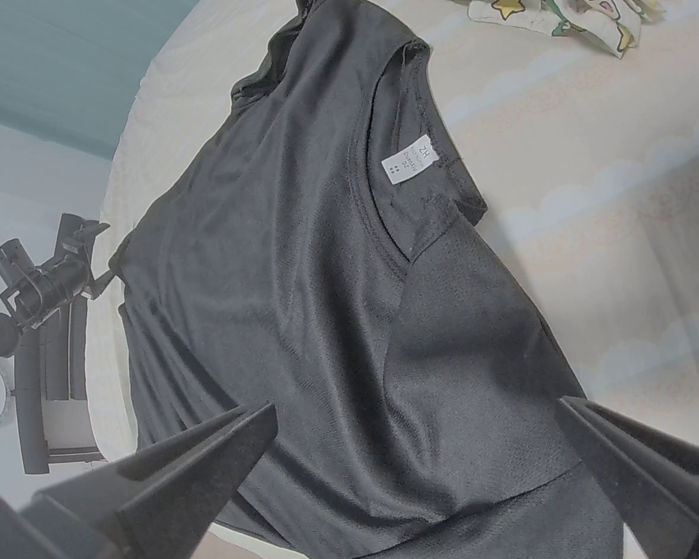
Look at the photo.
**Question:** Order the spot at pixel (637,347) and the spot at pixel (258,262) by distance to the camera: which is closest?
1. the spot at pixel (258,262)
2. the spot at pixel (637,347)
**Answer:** 2

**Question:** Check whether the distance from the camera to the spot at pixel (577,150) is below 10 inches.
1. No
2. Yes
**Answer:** 2

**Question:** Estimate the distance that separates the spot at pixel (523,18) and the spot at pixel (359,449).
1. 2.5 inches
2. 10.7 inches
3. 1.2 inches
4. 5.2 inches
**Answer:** 2

